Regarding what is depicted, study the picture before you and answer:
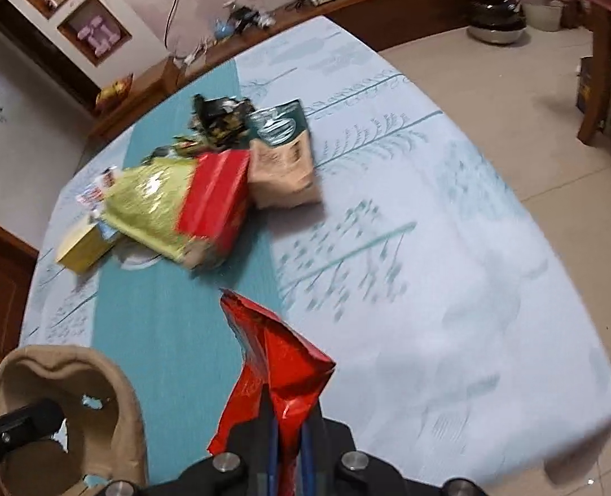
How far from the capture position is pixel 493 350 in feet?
0.544

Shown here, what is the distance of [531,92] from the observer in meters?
1.111

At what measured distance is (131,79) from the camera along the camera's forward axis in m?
1.481

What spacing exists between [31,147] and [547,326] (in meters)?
3.242

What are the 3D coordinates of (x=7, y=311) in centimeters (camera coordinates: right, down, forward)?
(-193.2, 31.8, 159.0)

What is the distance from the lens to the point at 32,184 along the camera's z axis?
2.069 m

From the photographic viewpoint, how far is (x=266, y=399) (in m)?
0.100

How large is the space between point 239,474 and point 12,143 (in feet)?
10.169

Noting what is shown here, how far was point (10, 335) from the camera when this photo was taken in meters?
1.547

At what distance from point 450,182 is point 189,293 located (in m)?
0.227

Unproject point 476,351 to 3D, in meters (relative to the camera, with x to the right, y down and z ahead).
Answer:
(0.096, 0.054, 0.170)

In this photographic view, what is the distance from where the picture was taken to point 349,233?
0.246 meters

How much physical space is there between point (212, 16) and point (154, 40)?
0.349 meters

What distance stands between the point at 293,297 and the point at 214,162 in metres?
0.129

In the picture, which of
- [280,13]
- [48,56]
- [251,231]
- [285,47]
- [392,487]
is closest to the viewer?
[392,487]

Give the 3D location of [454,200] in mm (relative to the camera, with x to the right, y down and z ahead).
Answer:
(104, -36, 226)

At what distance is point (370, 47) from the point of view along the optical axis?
1.600 metres

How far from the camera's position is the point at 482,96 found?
1187mm

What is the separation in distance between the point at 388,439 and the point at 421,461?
0.074 feet

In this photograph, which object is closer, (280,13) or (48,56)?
(280,13)

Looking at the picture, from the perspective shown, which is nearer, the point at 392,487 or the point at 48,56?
the point at 392,487

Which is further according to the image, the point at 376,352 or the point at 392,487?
the point at 376,352

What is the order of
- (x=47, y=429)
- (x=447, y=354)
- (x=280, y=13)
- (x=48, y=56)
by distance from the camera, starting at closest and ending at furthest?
(x=47, y=429) < (x=447, y=354) < (x=280, y=13) < (x=48, y=56)
